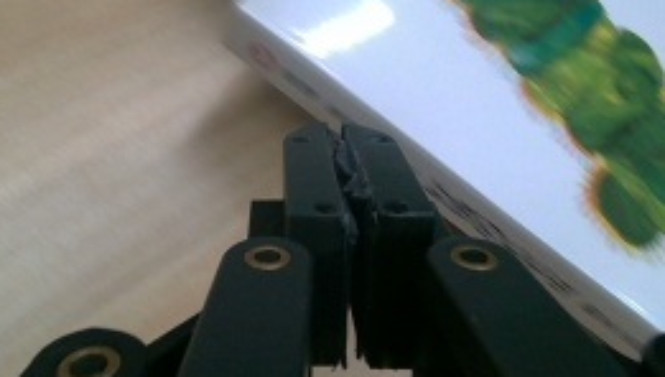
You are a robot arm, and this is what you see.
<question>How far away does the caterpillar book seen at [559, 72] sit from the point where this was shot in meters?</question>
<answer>0.130</answer>
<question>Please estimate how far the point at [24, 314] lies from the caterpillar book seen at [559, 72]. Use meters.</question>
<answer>0.131</answer>
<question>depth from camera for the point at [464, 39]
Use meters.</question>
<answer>0.124</answer>
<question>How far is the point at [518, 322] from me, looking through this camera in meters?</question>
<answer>0.063</answer>
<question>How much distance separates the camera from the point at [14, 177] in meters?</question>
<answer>0.121</answer>
